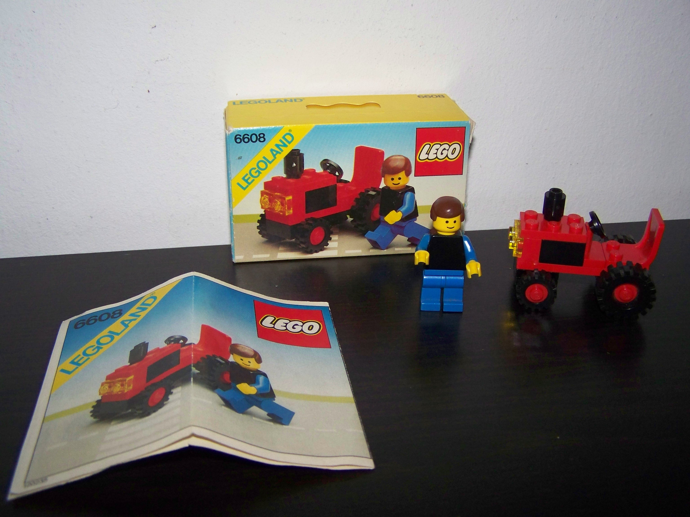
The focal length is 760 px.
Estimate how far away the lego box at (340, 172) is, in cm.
33.2
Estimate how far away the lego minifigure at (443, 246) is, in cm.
27.9
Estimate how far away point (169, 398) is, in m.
0.226
